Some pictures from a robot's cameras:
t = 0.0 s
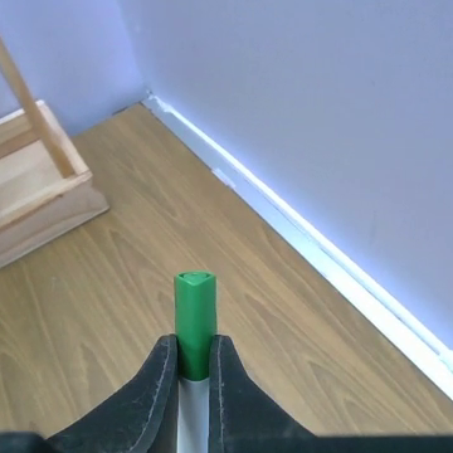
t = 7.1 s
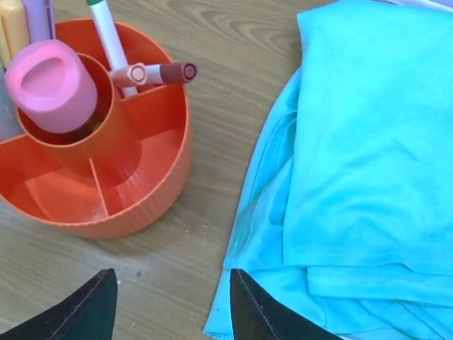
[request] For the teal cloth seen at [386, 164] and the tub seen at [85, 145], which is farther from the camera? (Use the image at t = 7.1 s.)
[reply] the teal cloth
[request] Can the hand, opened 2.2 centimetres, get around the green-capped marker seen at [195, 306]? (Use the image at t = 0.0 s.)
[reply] yes
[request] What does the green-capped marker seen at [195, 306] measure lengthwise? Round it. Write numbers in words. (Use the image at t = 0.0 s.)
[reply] three centimetres
